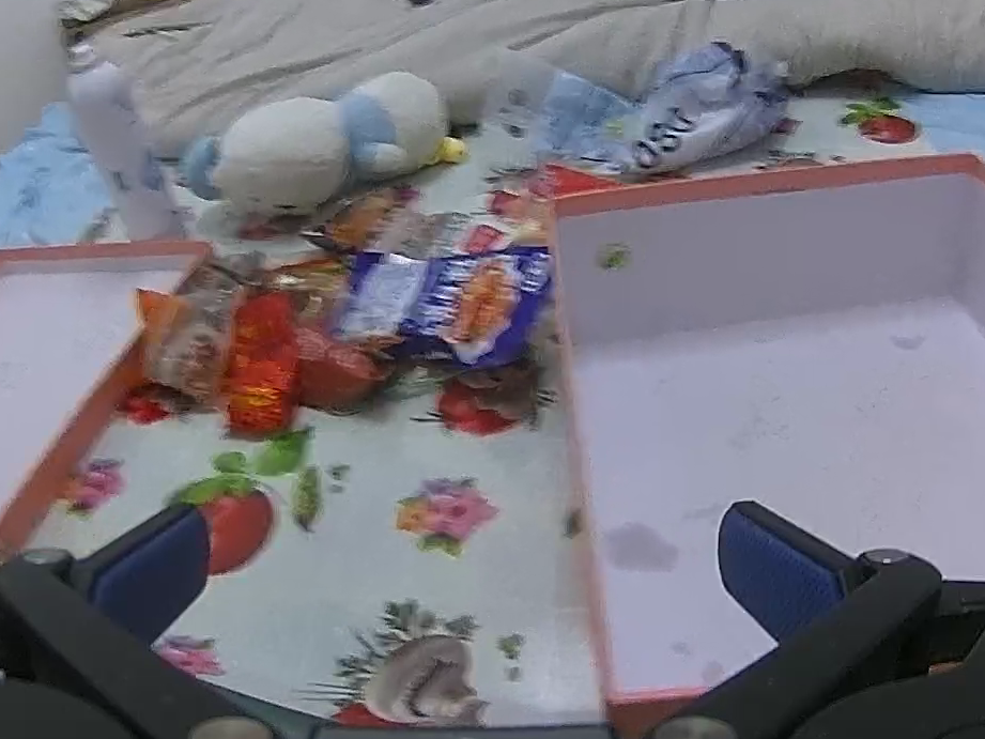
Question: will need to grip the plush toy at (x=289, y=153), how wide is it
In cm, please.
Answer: 10.1cm

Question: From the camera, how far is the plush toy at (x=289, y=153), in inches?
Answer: 27.8in

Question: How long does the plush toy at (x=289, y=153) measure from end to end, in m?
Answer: 0.265m

